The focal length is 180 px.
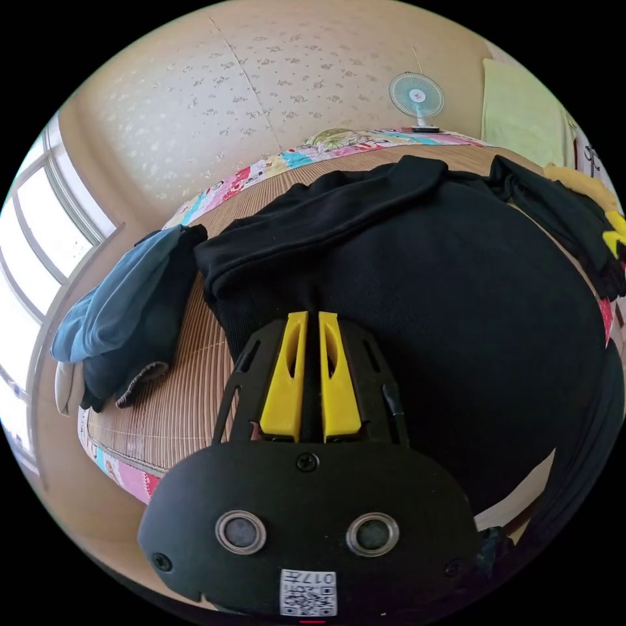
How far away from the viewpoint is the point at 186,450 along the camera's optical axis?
0.118 metres

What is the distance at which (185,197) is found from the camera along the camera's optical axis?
105.0cm

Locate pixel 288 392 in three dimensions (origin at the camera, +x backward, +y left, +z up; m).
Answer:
(-0.072, 0.012, -0.031)

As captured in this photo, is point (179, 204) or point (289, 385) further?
point (179, 204)

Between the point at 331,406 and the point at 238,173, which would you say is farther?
the point at 238,173

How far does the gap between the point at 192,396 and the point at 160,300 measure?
154 millimetres

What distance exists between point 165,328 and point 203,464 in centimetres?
22.0

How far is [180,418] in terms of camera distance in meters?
0.138

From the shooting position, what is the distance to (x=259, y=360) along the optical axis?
86 millimetres

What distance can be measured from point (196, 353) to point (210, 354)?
0.085ft

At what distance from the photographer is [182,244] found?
0.271m

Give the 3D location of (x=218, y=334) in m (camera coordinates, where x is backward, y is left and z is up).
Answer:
(-0.182, 0.106, -0.017)

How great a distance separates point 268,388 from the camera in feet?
0.244

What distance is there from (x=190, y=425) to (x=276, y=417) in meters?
0.139

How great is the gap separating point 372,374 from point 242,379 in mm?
59

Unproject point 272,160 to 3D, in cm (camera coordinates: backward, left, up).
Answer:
(-88.6, 28.1, 101.0)

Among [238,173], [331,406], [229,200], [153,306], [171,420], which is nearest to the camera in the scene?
[331,406]

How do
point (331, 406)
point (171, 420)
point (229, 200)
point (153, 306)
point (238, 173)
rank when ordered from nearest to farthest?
1. point (331, 406)
2. point (171, 420)
3. point (153, 306)
4. point (229, 200)
5. point (238, 173)

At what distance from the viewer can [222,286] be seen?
153 mm

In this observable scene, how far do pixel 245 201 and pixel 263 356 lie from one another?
543mm

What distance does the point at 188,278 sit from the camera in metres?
0.265

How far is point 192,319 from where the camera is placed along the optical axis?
0.214m

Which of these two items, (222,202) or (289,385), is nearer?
(289,385)
